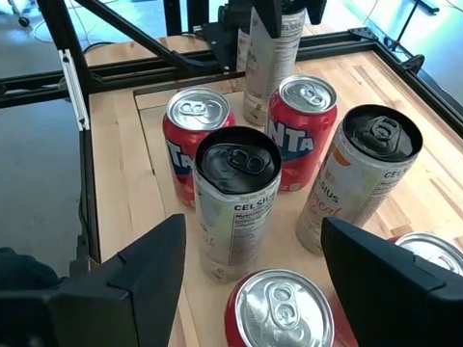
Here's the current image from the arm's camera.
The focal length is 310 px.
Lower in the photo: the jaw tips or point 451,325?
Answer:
point 451,325
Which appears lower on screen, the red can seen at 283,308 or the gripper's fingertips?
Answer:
the red can seen at 283,308
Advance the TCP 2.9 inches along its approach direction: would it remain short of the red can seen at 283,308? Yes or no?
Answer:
no
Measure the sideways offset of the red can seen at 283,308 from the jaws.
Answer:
right by 0.7 inches
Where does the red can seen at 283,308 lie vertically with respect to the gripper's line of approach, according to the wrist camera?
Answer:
down by 3.0 inches
